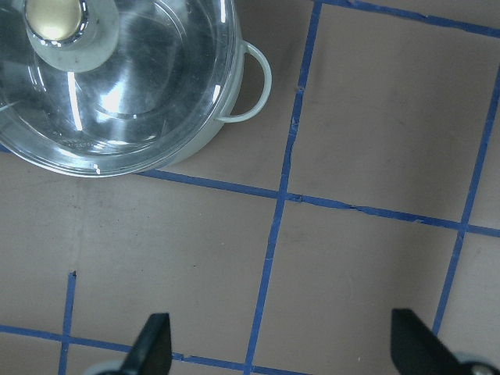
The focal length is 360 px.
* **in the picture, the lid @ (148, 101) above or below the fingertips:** above
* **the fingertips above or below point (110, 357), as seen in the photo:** above
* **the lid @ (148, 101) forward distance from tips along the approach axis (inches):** 8.8
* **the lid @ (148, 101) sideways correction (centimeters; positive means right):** -11.8
